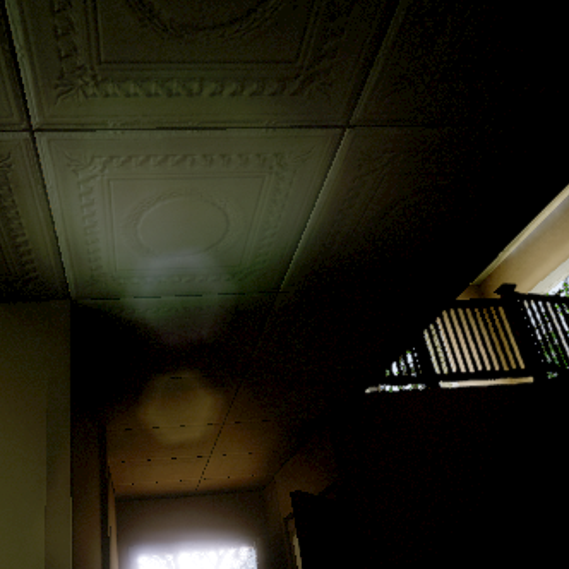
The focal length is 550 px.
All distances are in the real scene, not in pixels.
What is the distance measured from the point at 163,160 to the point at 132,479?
462cm

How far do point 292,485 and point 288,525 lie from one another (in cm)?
59

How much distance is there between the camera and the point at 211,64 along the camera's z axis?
5.33 feet

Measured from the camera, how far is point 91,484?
2.98m

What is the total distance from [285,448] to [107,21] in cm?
449

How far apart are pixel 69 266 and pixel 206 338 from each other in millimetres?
998

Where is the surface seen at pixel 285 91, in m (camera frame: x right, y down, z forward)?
(-0.02, -0.57, 1.76)

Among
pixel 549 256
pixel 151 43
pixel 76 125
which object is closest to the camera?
pixel 151 43

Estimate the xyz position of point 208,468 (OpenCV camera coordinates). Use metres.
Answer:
(-0.81, 1.96, 5.60)

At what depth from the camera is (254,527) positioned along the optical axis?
6.68 m

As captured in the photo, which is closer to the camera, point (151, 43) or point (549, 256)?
point (151, 43)

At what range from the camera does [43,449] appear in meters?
2.06

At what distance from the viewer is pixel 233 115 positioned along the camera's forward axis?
5.88 feet

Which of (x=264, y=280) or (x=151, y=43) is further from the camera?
(x=264, y=280)

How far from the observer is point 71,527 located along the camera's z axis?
192cm

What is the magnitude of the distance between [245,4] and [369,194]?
3.06 feet

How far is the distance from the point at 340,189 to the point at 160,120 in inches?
29.7

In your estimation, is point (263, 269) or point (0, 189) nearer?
point (0, 189)

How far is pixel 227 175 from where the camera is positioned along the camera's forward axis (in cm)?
200

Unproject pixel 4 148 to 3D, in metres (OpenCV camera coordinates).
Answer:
(-0.89, -0.43, 1.68)

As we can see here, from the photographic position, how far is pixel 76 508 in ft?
7.02

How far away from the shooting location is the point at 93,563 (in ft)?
9.09

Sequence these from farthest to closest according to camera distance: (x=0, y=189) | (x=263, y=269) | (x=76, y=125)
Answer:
(x=263, y=269), (x=0, y=189), (x=76, y=125)
